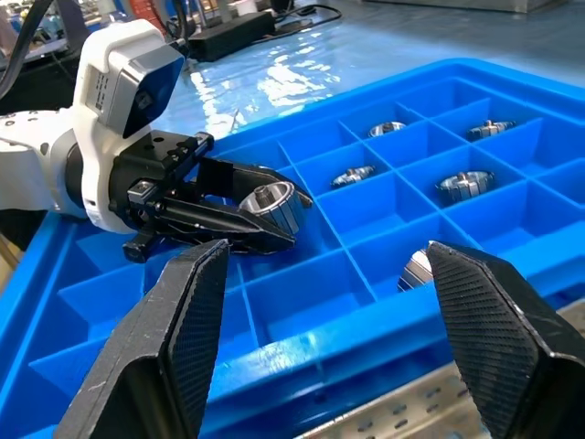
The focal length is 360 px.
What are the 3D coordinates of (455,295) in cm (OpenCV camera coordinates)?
(4.2, 1.9, 9.0)

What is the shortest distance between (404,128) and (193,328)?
0.236 m

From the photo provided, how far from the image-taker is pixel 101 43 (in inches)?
5.97

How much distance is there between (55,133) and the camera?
20.0 centimetres

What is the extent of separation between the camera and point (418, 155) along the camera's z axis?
0.270m

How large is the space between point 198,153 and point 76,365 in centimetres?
12.9

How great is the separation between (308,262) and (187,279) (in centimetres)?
11.1

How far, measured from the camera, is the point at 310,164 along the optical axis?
0.854ft

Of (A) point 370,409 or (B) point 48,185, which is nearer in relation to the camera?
(A) point 370,409

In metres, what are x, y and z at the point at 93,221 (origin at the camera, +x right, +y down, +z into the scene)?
(-0.107, 0.001, 0.197)

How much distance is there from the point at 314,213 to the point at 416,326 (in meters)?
0.113

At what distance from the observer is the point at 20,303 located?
0.190m

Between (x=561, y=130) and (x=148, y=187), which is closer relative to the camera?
(x=148, y=187)

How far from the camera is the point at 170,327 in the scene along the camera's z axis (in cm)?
6.4

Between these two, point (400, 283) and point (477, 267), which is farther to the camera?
point (400, 283)

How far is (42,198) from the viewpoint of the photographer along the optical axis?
20.7 cm

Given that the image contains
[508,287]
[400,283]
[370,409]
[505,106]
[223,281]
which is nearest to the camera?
[508,287]

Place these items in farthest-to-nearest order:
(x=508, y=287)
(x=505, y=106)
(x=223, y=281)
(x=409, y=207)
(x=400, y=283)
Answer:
(x=505, y=106), (x=409, y=207), (x=400, y=283), (x=223, y=281), (x=508, y=287)

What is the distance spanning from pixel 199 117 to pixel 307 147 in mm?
282

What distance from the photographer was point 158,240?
0.630 feet

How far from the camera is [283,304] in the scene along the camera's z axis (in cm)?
19.0

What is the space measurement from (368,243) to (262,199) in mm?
62

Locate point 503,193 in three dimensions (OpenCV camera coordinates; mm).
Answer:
(114, -14, 187)
